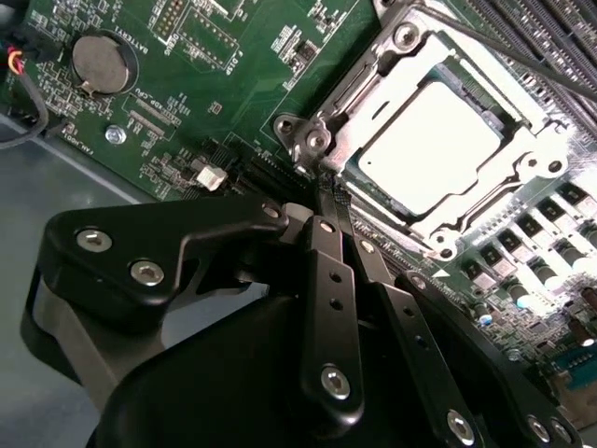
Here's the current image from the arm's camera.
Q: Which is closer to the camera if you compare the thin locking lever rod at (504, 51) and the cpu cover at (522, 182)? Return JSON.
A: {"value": "thin locking lever rod"}
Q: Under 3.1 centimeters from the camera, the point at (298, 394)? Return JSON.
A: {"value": false}
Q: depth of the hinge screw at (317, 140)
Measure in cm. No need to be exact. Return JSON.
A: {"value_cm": 14}
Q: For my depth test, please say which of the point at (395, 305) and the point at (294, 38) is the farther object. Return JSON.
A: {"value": "point at (294, 38)"}
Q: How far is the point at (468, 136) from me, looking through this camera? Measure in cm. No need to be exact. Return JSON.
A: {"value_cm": 14}
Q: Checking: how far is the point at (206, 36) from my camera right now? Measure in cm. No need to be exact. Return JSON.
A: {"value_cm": 13}
